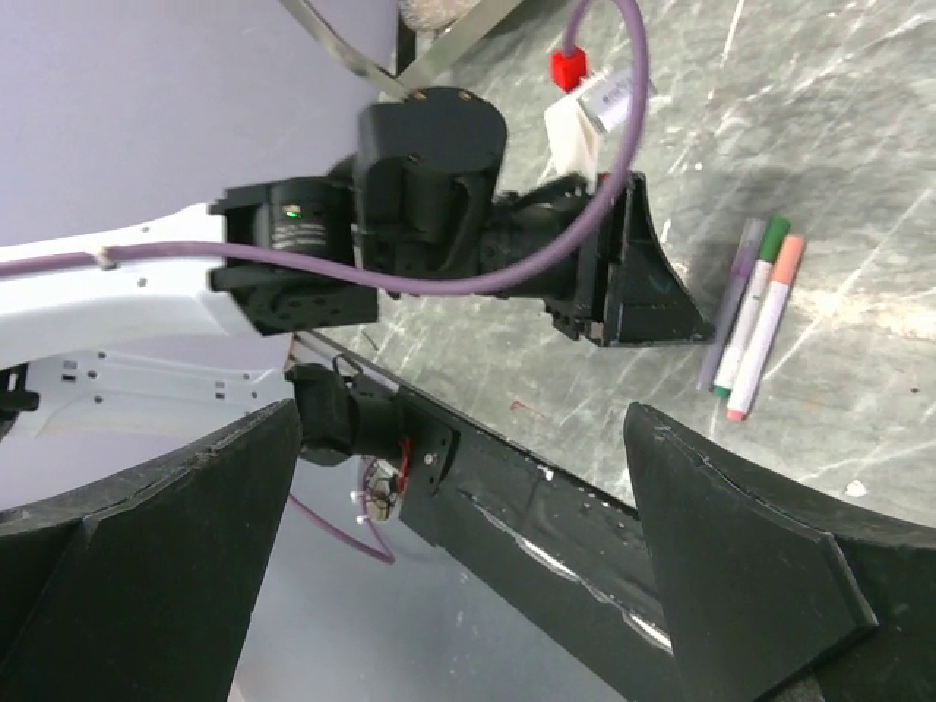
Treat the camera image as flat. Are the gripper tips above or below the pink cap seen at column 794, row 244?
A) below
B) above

A) below

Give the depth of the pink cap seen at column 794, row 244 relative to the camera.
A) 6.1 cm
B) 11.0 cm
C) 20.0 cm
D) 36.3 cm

D) 36.3 cm

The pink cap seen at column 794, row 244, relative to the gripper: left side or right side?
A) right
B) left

A) right

